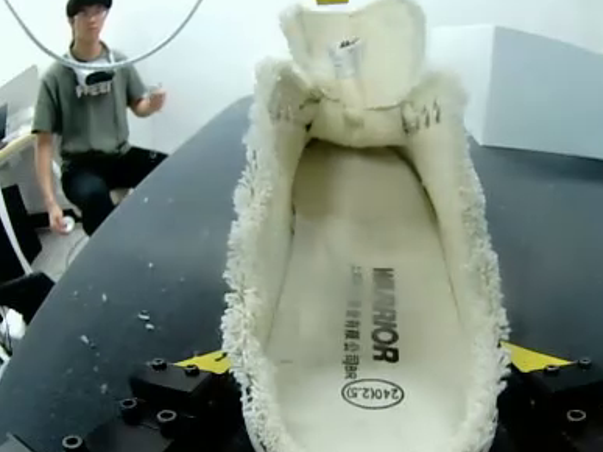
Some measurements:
the shoe at (366, 314) to point (298, 395) depth separation: 2.9 centimeters
point (242, 114) to point (193, 180) depth separation: 22.3 centimeters
point (169, 100) to point (158, 35) depth separation: 21.5 centimeters
point (169, 19) to point (588, 242) depth separation: 114.1 centimeters
distance point (193, 180) to point (158, 35): 152.7 centimeters
real distance point (242, 114) to the shoe at (366, 314): 47.7 centimeters
point (588, 242) distance from point (169, 19): 176.3 centimeters
